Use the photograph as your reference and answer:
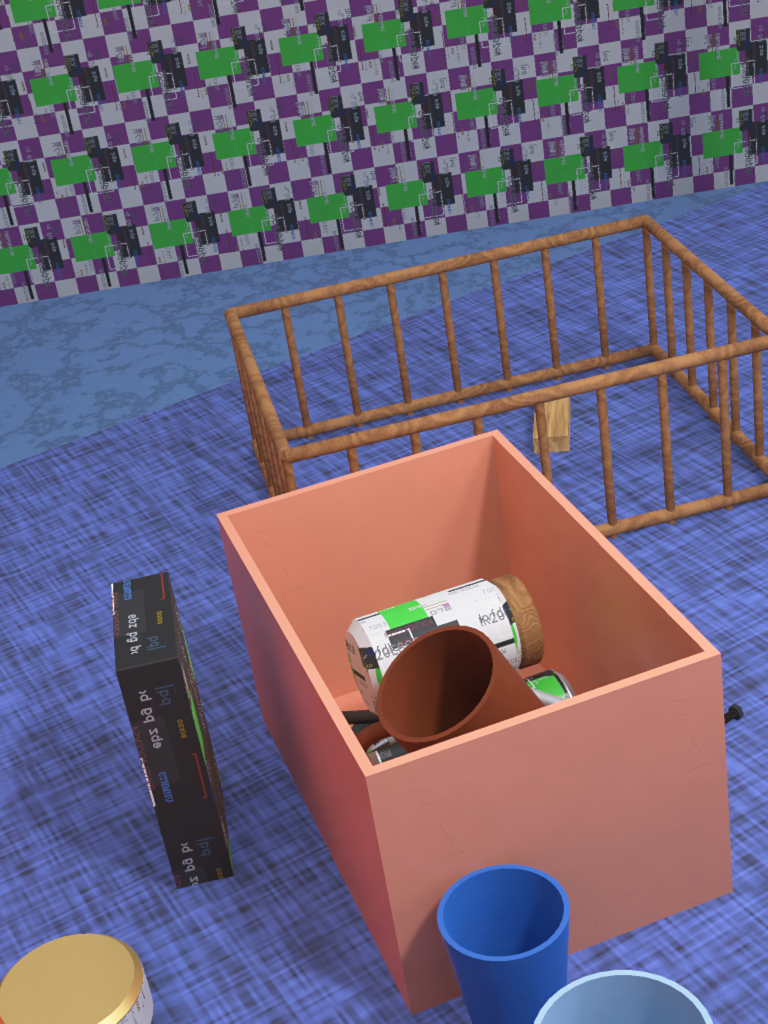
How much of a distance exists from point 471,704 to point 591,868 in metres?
0.12

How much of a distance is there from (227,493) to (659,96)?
8.983 feet

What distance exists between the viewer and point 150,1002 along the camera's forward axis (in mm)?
917

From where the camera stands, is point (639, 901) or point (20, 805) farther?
point (20, 805)

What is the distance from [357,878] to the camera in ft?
3.08

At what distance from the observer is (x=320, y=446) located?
118.7cm

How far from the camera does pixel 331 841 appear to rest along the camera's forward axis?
99.8 centimetres

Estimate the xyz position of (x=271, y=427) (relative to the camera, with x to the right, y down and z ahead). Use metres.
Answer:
(-0.084, -0.063, 1.223)

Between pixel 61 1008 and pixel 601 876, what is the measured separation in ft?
1.00

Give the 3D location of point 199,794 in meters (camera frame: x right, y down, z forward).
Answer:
(-0.111, 0.170, 0.978)

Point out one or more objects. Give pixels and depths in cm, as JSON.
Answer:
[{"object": "block", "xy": [555, 426], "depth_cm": 142.5}, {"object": "cup", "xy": [506, 927], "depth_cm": 87.7}]

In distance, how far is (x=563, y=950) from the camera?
2.713 ft

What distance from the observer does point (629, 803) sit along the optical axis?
88.1 cm

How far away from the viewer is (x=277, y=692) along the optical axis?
1.03 meters

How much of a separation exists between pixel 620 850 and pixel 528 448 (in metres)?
0.59

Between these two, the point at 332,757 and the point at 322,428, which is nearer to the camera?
the point at 332,757

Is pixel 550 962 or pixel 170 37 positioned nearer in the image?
pixel 550 962

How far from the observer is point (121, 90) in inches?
148.67
